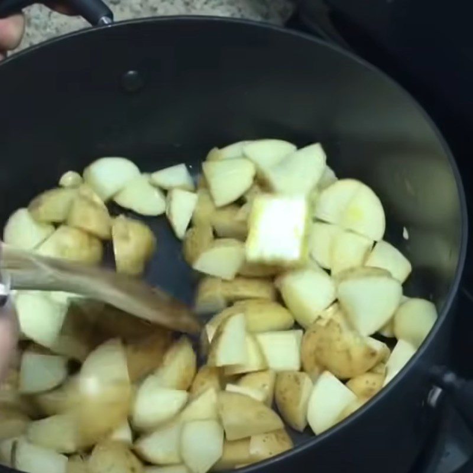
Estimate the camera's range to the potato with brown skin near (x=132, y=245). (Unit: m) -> about 0.864 meters
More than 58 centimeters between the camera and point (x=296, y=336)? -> yes
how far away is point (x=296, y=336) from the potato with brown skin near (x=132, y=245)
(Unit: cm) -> about 11.6 centimeters
